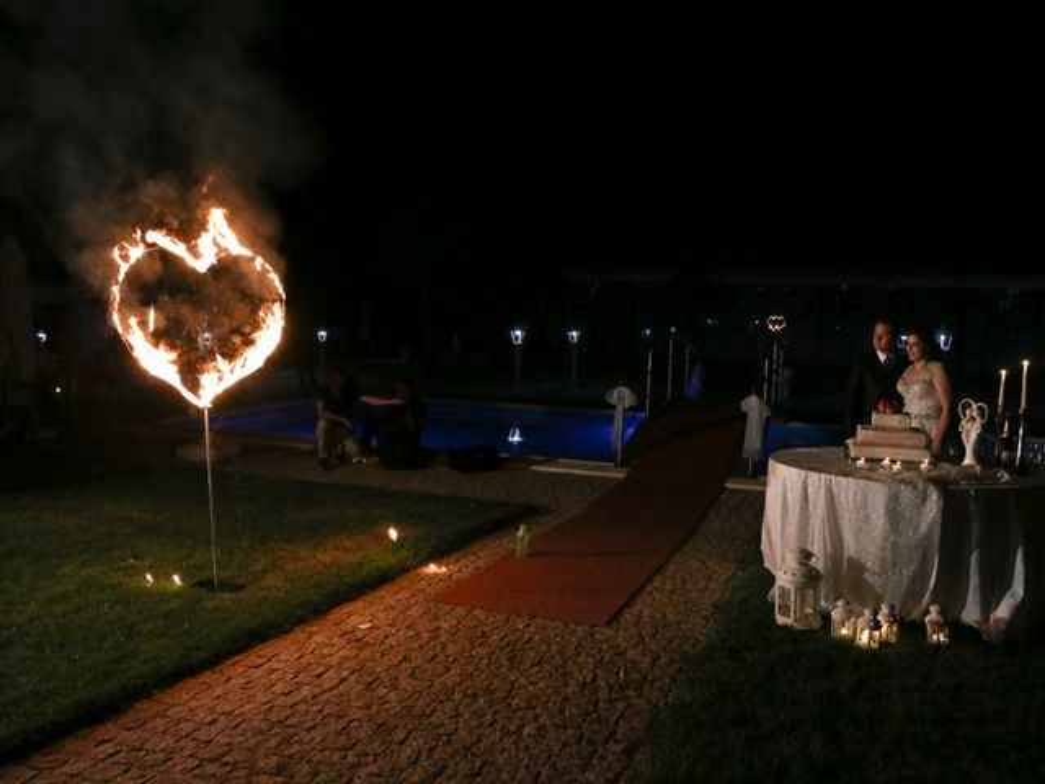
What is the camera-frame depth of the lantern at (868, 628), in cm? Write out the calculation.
Opposite edges: (868, 607), (866, 648)
Actual size parallel to the image plane ≈ 29.3 cm
Size in pixels = √((868 − 866)² + (648 − 607)²) = 41 px
Focal length ≈ 880 px
Distance from the camera = focal length × actual size / size in pixels = 880 × 29.3 / 41 = 628.9 cm
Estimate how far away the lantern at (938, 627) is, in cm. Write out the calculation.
Opposite edges: (934, 603), (940, 646)
Actual size parallel to the image plane ≈ 30.9 cm
Size in pixels = √((940 − 934)² + (646 − 603)²) = 43 px
Distance from the camera = focal length × actual size / size in pixels = 880 × 30.9 / 43 = 632.4 cm
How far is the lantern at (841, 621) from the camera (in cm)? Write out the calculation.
Opposite edges: (843, 598), (843, 638)
Actual size parallel to the image plane ≈ 29.4 cm
Size in pixels = 638 − 598 = 40 px
Distance from the camera = focal length × actual size / size in pixels = 880 × 29.4 / 40 = 646.8 cm
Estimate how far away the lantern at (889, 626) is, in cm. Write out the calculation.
Opposite edges: (886, 603), (890, 644)
Actual size parallel to the image plane ≈ 29.3 cm
Size in pixels = √((890 − 886)² + (644 − 603)²) = 41 px
Distance from the camera = focal length × actual size / size in pixels = 880 × 29.3 / 41 = 628.9 cm
